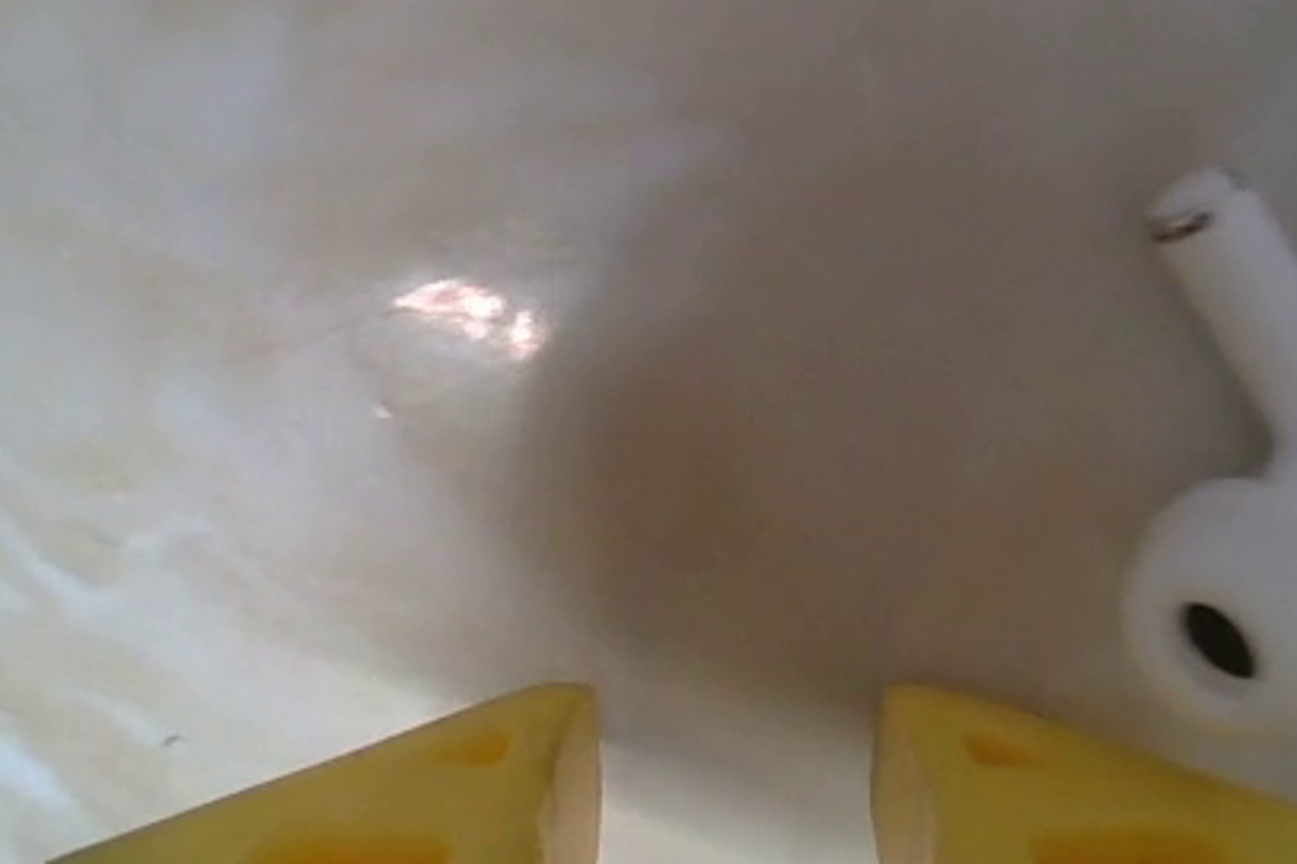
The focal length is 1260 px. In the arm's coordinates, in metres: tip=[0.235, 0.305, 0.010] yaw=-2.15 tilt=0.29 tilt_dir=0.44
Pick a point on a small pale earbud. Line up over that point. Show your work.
Small pale earbud: pixel (1276, 585)
Spot straight below the gripper: (747, 729)
Gap right in the picture ≈ 0.036 m
Gap up in the picture ≈ 0.018 m
Picture right, in the arm's axes = (cos(yaw), sin(yaw)) = (cos(-2.15), sin(-2.15)) = (-0.547, -0.837)
Picture up, in the arm's axes = (-sin(yaw), cos(yaw)) = (0.837, -0.547)
Move = gap right × picture right + gap up × picture up = 0.036 × (-0.547, -0.837) + 0.018 × (0.837, -0.547) = (-0.005, -0.040) m
Goal = tip + move = (0.235, 0.305) + (-0.005, -0.040) = (0.230, 0.265) m
Distance to move = √((-0.005)² + (-0.040)²) = 0.040 m
Lined up before the move (within 0.02 m)? 0.040 ≥ 0.02, so no
